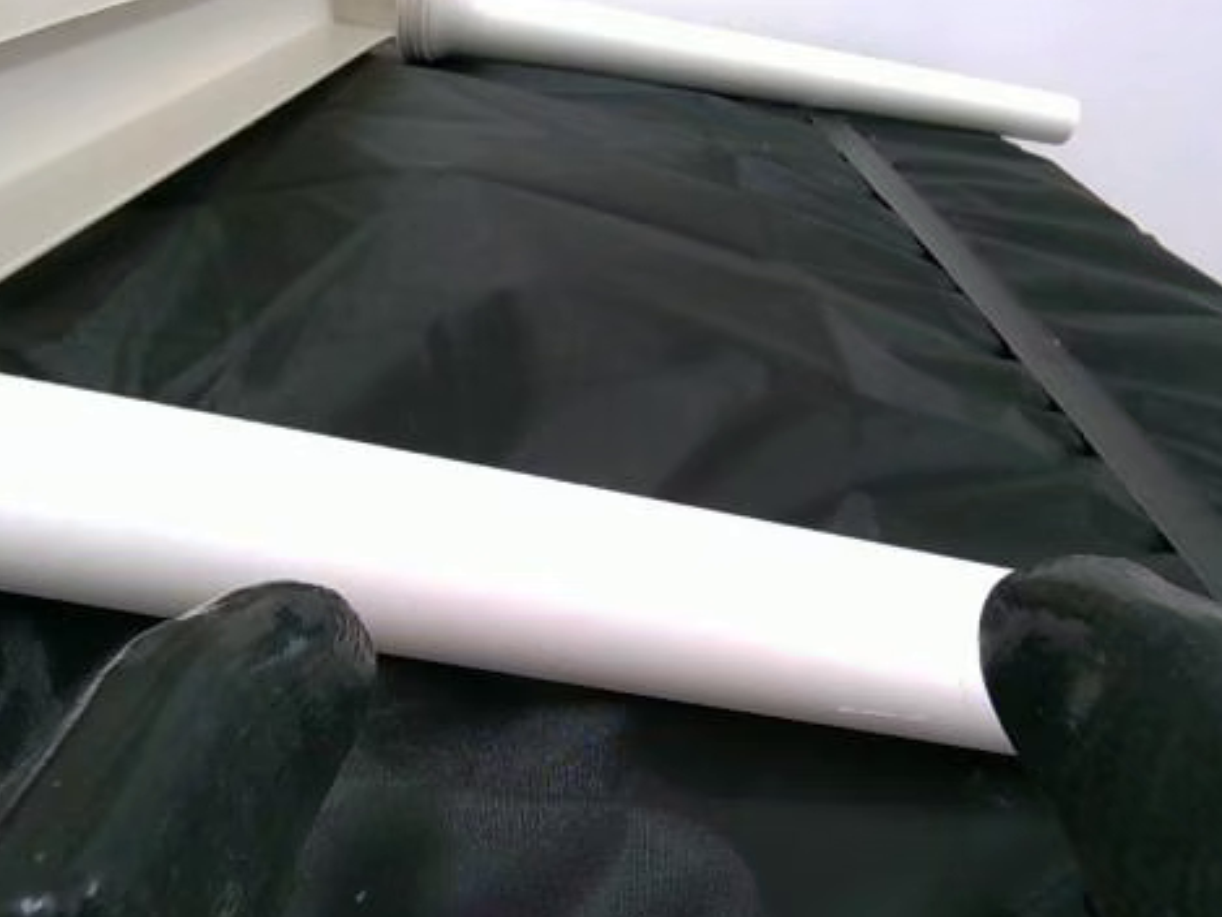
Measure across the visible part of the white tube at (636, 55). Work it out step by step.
Real size ≈ 37.1 cm
Endpoints: (398, 6), (1056, 143)
Size in pixels = √((1056 - 398)² + (143 - 6)²) = 672 px
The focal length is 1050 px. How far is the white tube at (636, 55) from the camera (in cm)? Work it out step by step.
Distance = focal length · real size / size in pixels = 1050 · 37.1 / 672 = 58.0 cm
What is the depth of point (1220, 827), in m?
0.067
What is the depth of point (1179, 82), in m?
0.619
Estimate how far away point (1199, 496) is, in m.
0.242
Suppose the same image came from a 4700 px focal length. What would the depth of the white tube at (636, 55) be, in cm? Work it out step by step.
Distance = focal length · real size / size in pixels = 4700 · 37.1 / 672 = 259.5 cm
